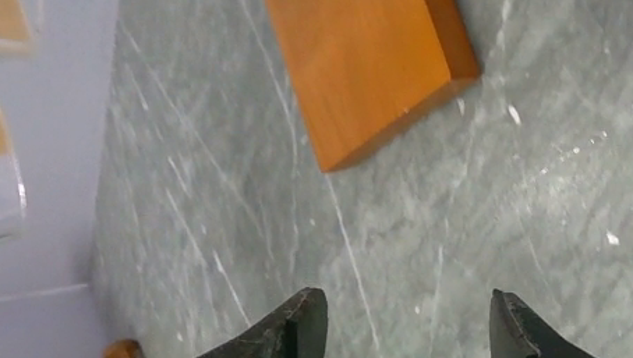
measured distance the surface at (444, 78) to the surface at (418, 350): 15.9 centimetres.
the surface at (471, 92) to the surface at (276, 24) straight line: 14.2 centimetres.
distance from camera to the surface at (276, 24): 36.6 centimetres.
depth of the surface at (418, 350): 33.2 centimetres.
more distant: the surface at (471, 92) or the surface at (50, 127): The surface at (50, 127).
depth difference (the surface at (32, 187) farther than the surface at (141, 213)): 11.0 centimetres.
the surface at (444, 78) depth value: 25.5 centimetres.
